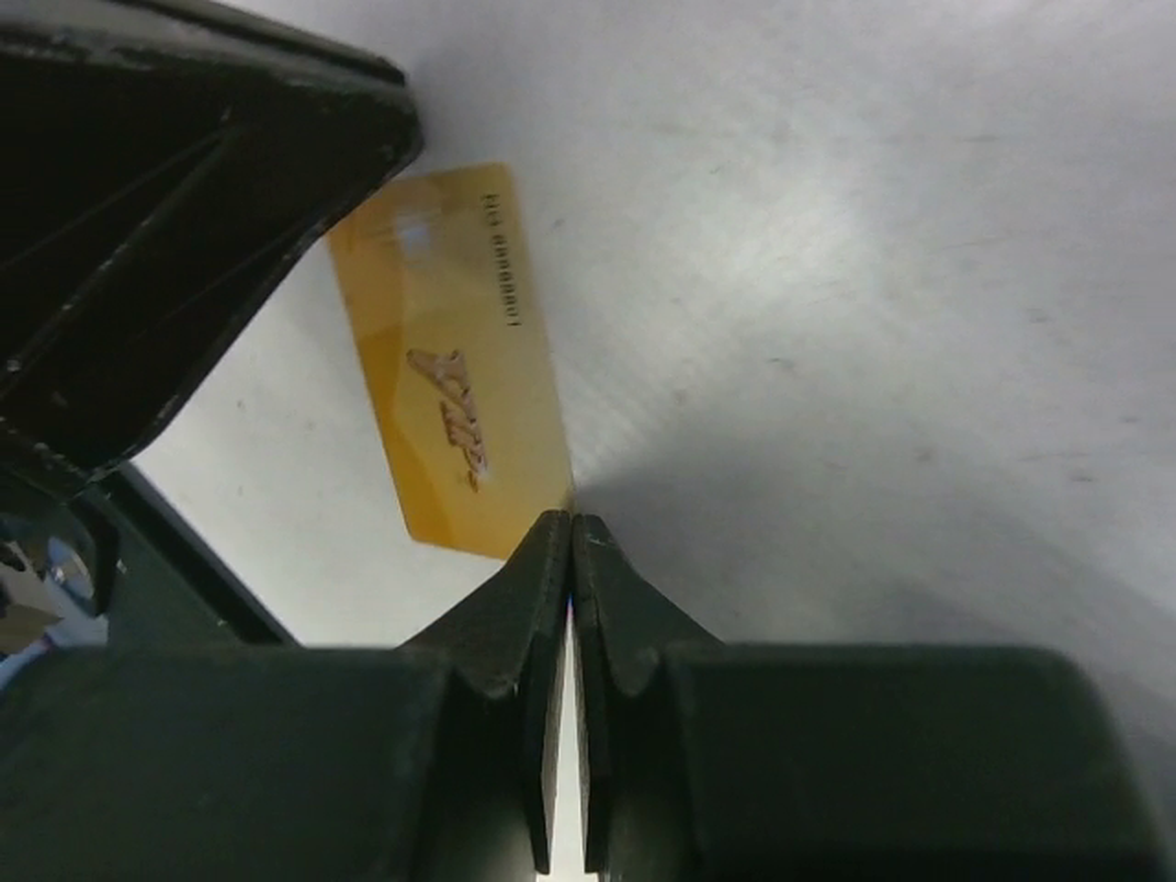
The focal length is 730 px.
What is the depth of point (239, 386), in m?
0.199
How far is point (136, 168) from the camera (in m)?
0.092
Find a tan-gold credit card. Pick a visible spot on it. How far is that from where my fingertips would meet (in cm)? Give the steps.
Where the fingertips would meet: at (569, 530), depth ≈ 14.9 cm
Tan-gold credit card: at (430, 256), depth ≈ 14.4 cm
Forward = object depth - fingertip depth = 14.4 - 14.9 = -0.5 cm
Right of the fingertips ≈ -2.8 cm
Down from the fingertips ≈ -5.5 cm
Total distance = sqrt(forward^2 + right^2 + down^2) = sqrt((-0.5)^2 + (-2.8)^2 + (-5.5)^2) = 6.2 cm
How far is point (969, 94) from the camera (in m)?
0.088
